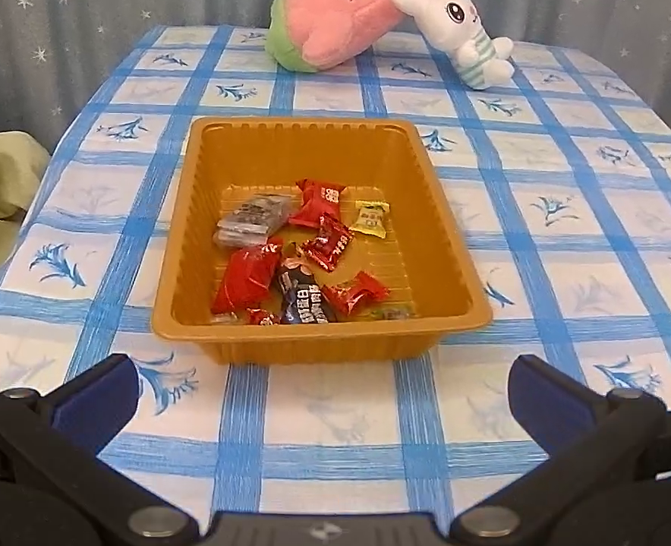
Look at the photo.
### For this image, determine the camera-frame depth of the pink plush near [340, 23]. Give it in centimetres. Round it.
about 68 centimetres

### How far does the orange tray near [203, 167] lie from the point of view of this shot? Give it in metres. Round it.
about 0.49 metres

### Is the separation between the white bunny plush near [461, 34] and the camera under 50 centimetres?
no

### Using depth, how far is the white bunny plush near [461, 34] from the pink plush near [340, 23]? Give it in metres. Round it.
about 0.16 metres

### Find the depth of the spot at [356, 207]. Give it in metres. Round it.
about 0.54 metres

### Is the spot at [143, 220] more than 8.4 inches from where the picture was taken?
yes

